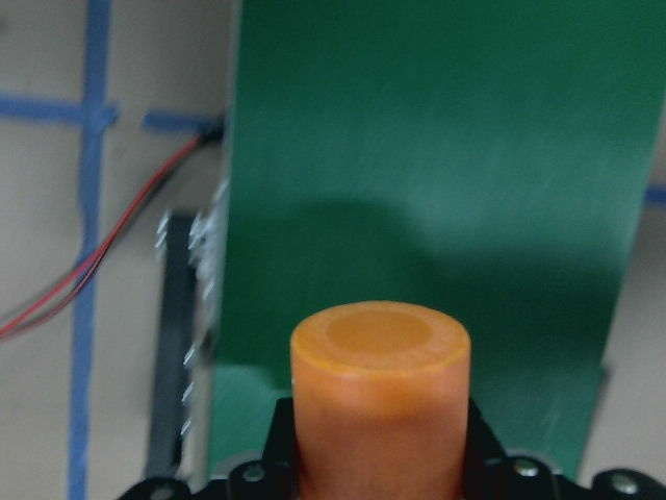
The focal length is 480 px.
1. Work out how far pixel x=169, y=86 is from the camera's viewpoint.
Approximately 22.3cm.
2. Give the depth of pixel x=321, y=288 relative to the camera.
16.9cm.
3. camera to pixel x=540, y=183 distance pls
About 16.9cm.
4. Using depth, how far is pixel x=9, y=275 from pixel x=538, y=345?
Straight line: 23.9cm.
5. I need the actual distance from pixel x=321, y=288 to pixel x=169, y=86, not the on-screen one.
Roughly 12.7cm in a straight line.
6. Give the depth of pixel x=395, y=317 relative to the camera.
About 15.0cm.
7. How far is pixel x=538, y=345 from where the picture was taken?
18.3cm, roughly.
8. What's the distance to pixel x=9, y=275 from the camera position?
Maybe 23.0cm.
